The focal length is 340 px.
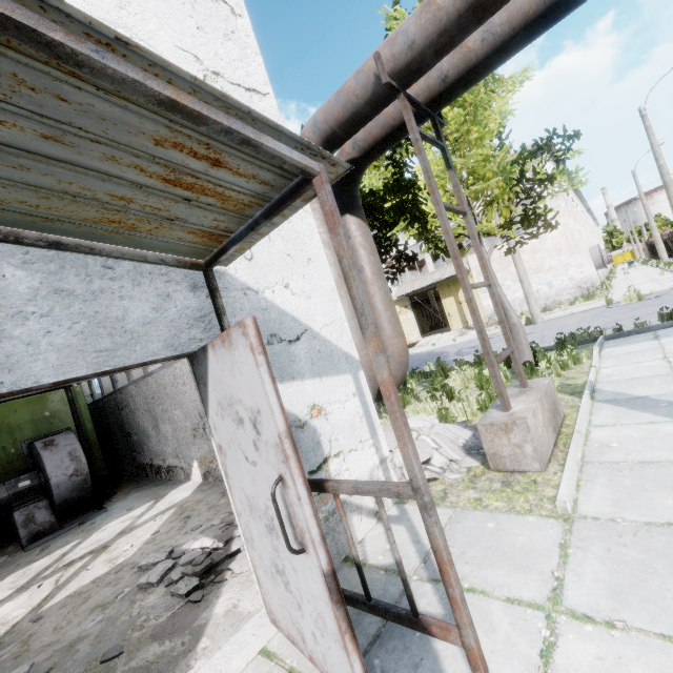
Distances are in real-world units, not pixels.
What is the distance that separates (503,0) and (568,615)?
530cm

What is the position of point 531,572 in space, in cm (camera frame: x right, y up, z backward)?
(141, -170, -243)

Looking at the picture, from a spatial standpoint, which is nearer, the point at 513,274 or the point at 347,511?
the point at 347,511

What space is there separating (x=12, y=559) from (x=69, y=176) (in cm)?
805

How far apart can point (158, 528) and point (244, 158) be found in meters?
5.87

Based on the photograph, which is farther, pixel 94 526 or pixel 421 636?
pixel 94 526

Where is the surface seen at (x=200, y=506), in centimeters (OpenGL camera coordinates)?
(-234, -292, -578)

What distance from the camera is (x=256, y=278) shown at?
3.38m

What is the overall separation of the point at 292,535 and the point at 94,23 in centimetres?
238

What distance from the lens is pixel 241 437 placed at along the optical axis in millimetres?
2205

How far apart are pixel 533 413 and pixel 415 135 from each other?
3.62m

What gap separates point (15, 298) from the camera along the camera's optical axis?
2021mm

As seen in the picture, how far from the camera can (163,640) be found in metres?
2.78

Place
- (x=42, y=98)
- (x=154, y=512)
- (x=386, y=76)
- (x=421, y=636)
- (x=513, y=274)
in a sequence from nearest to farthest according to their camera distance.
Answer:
(x=42, y=98)
(x=421, y=636)
(x=386, y=76)
(x=154, y=512)
(x=513, y=274)

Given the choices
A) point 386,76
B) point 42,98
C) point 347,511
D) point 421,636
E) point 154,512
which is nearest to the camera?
point 42,98

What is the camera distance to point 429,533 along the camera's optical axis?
1.89 metres

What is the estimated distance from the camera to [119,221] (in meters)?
2.14

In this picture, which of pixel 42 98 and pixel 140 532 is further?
pixel 140 532

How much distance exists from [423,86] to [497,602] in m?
5.82

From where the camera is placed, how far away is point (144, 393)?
856cm

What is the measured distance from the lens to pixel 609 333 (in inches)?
371

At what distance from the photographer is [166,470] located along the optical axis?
8.55 metres

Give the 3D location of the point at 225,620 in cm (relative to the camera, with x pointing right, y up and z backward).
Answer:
(-92, -236, -279)
